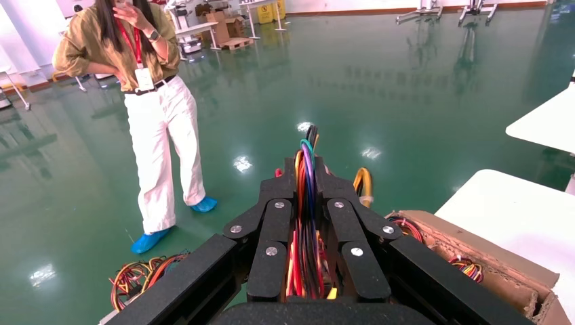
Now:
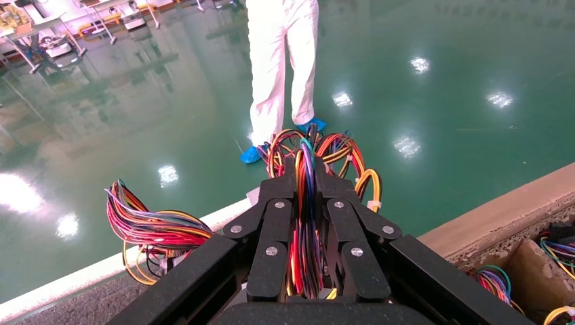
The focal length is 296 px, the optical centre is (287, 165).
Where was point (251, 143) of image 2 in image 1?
[142, 231]
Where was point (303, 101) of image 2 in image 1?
[192, 184]
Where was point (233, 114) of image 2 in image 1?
[122, 200]
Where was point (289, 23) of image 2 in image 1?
[169, 118]
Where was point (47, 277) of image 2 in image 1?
out of view
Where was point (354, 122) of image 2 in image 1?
[244, 196]
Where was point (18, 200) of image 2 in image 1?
out of view
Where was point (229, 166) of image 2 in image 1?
[118, 258]
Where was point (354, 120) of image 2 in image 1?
[244, 194]
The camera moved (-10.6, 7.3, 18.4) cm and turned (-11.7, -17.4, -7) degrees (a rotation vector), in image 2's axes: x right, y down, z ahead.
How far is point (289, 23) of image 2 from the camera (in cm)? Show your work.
In image 1: (169, 118)
Lens distortion: small
Without the rotation = (169, 118) rotated by (11.7, 17.4, 7) degrees = (271, 50)
Disparity in y = 50 − 23 = 27 px
Pixels from centre = 50 − 165 = -115 px
Depth = (focal length × move down − pixels from centre × move ahead) ÷ disparity = (296 × 7.3 − (-115) × 18.4) ÷ 27 = (2160.8 − (-2116)) ÷ 27 = 4276.8 ÷ 27 = 158.4 cm
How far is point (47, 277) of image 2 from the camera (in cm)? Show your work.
In image 1: out of view, so can't triangulate
Depth ≈ 167.1 cm
